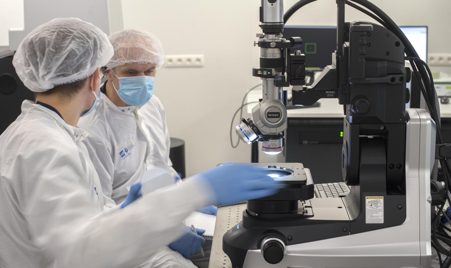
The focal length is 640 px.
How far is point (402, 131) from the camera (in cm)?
149.5
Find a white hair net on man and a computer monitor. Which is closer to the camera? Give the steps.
White hair net on man: at (60, 53), depth ≈ 158.7 cm
Computer monitor: at (328, 43), depth ≈ 280.0 cm
Compare the depths: 158.7 < 280.0
Answer: white hair net on man
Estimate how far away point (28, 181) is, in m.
1.403
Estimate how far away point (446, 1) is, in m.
3.350
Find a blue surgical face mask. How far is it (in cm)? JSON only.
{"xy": [135, 89], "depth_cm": 212.7}
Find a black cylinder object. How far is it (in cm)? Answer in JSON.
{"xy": [272, 206], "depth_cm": 149.4}
